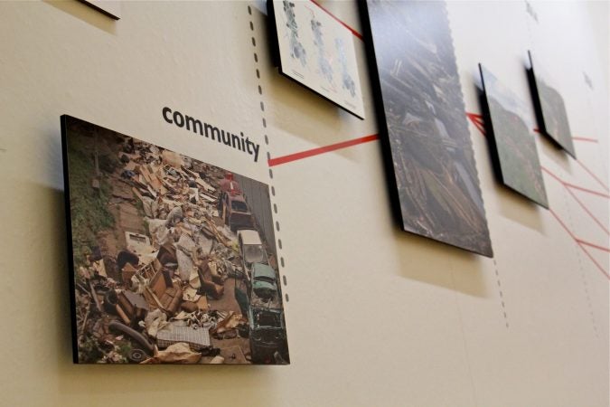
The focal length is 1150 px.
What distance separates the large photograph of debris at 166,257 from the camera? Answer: about 1.27 m
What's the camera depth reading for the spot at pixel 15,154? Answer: about 1.18 m
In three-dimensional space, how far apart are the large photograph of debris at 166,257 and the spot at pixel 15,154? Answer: about 0.20 m
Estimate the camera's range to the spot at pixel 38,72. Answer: about 1.23 m
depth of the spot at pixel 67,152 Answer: about 1.20 m
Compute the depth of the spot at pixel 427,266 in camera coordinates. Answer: about 1.81 m
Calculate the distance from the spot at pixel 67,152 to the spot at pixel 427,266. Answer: about 0.77 m
